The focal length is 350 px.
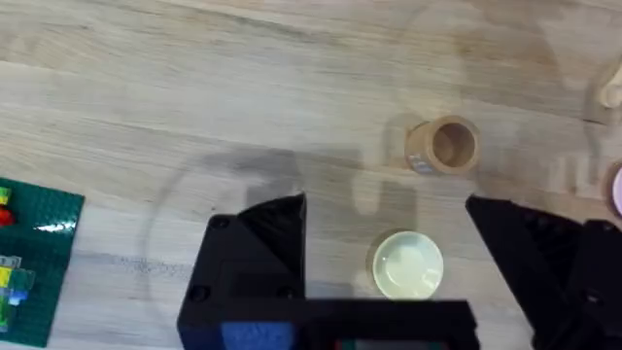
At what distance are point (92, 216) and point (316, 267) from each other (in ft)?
0.799

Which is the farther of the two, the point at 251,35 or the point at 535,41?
the point at 535,41

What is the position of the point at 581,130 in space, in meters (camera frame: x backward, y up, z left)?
(-0.418, 0.057, -0.324)

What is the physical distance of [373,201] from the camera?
0.397 m

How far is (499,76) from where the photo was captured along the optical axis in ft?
1.349

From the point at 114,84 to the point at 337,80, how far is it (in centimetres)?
24.0

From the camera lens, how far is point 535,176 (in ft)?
1.354

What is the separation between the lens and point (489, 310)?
405 mm

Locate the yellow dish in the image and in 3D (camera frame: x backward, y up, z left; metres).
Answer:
[408, 264], at (-0.393, -0.096, -0.111)

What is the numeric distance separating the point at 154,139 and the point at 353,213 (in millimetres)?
230

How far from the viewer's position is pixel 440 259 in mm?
388

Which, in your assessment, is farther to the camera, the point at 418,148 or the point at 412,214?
the point at 412,214

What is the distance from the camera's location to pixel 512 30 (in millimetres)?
413

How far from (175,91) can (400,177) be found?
26.5 centimetres

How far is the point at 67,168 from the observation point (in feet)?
1.216

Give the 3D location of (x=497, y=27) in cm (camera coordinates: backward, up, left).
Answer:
(-41.2, 17.6, -22.0)

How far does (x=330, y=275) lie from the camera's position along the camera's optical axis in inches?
15.42

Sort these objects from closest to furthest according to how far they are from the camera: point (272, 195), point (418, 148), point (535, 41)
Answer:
point (418, 148), point (272, 195), point (535, 41)
